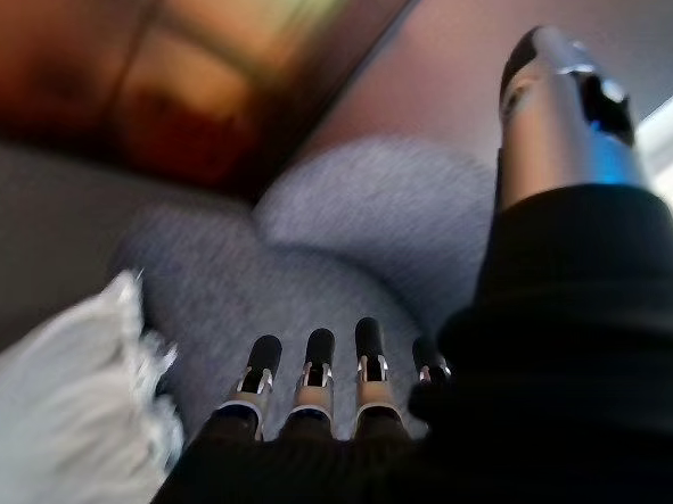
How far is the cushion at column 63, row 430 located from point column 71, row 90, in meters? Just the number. 0.789
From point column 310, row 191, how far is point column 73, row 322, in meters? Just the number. 0.358
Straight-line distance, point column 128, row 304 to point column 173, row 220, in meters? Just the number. 0.128
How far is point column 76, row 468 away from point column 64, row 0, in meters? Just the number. 0.801
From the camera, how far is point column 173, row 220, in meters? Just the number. 0.446
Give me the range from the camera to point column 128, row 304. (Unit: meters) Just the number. 0.358
